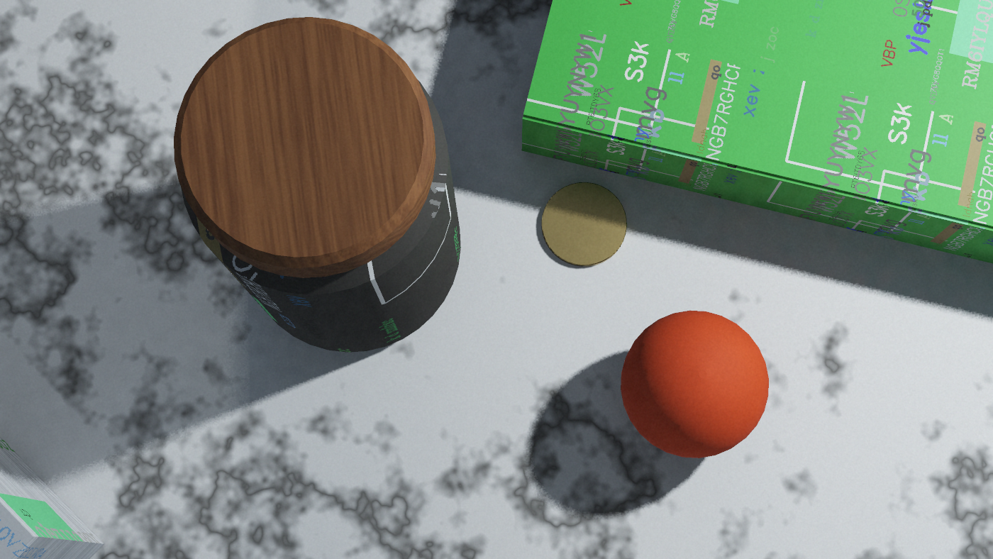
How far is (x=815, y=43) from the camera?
17.25 inches

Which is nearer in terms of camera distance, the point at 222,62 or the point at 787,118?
the point at 222,62

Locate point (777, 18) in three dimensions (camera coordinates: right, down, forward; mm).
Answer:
(77, -72, 440)

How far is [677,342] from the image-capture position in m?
0.42

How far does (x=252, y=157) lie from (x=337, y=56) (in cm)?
2.9

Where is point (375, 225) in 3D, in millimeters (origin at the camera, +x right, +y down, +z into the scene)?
(-26, -12, 345)

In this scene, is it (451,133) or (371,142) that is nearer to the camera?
(371,142)

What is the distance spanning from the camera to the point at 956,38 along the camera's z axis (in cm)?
43.8

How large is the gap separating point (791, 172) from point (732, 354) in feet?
0.17

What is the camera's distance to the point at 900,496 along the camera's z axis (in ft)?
1.47

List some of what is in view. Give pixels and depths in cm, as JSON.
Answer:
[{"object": "coin", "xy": [584, 224], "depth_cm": 46.1}, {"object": "jar", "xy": [321, 181], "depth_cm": 34.7}]

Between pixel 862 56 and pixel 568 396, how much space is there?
0.12m

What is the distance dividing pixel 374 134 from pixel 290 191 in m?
0.02

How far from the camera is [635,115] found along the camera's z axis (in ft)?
1.43

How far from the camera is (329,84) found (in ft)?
1.15

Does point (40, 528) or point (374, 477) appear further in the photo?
point (374, 477)

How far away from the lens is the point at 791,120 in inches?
17.09

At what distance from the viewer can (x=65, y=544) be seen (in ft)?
1.35
